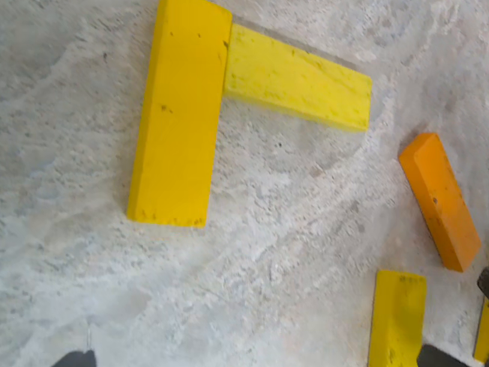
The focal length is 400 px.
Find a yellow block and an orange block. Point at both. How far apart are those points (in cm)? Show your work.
Yellow block: pixel (193, 23), depth ≈ 16.4 cm
Orange block: pixel (425, 163), depth ≈ 24.5 cm
Difference across the image ≈ 13.6 cm
Depth difference = 24.5 − 16.4 = 8.1 cm
Total distance = √(difference across the image² + depth difference²) = √(13.6² + 8.1²) = 15.8 cm
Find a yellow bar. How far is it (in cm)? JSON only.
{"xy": [401, 291], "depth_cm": 22.4}
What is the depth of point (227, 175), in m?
0.183
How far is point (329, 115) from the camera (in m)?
0.202
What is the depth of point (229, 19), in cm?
17.3
